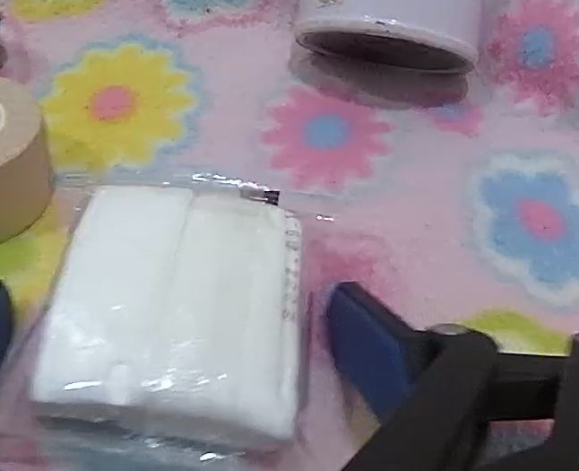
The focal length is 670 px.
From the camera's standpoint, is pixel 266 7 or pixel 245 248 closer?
pixel 245 248

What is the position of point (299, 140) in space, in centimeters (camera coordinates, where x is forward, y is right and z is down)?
(20.0, 0.3, -2.8)

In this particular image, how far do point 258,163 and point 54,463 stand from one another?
10.6cm

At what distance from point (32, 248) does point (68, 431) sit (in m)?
0.060

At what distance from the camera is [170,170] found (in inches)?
7.37

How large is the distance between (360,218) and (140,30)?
113 mm

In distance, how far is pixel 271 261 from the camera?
12.6 centimetres

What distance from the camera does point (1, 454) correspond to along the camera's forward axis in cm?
11.7

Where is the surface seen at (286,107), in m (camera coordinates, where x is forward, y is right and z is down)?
(0.211, -0.001, -0.041)

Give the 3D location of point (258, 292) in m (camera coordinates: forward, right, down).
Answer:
(0.122, -0.005, 0.010)

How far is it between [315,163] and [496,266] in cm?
6.1

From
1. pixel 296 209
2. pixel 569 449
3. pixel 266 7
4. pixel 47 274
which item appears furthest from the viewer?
pixel 266 7

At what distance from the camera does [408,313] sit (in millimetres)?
156

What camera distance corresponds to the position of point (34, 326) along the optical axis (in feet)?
0.471

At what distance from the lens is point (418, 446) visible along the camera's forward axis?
0.070 meters

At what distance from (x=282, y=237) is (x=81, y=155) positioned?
0.086 meters

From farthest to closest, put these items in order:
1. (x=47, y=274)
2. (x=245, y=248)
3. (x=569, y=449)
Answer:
(x=47, y=274) → (x=245, y=248) → (x=569, y=449)

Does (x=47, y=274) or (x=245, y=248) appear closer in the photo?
(x=245, y=248)

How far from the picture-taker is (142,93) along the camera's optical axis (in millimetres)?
210

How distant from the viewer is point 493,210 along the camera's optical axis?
0.592 ft

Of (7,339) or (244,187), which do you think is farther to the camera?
(244,187)

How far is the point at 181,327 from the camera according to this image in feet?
0.374

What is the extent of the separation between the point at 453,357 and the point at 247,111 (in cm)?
13.5
